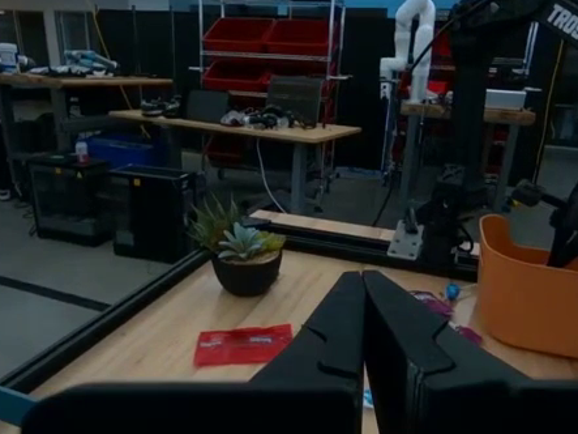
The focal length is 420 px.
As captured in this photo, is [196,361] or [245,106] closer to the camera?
[196,361]

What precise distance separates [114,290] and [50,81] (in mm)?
1759

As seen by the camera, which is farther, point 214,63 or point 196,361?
point 214,63

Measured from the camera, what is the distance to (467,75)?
594 millimetres

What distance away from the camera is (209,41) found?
11.636ft

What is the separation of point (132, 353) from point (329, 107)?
3233 mm

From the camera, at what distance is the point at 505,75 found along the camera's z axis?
3.038 m

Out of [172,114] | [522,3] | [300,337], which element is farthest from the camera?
[172,114]

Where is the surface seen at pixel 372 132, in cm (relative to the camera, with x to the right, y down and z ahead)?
(74.9, -74.9, 372.8)

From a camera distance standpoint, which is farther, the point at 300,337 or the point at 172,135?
the point at 172,135

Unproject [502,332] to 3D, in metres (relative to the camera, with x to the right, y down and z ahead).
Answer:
(0.260, 0.141, 0.494)

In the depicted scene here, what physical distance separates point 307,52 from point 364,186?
1335mm

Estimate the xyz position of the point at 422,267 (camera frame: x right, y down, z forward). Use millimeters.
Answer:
(220, 83, 681)

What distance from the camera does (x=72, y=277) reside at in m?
2.405

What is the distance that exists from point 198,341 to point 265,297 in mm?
130

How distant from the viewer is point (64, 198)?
280.1 cm

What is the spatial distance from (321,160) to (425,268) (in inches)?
107.57

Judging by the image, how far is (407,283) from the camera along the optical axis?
65.1 centimetres

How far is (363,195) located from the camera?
12.428ft

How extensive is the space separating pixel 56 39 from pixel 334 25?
318.5 centimetres

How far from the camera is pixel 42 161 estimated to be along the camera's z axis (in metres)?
2.782

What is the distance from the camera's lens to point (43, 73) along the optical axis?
3.251 meters

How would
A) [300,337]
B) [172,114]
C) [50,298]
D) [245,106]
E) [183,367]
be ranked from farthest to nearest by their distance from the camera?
[245,106] > [172,114] > [50,298] > [183,367] > [300,337]
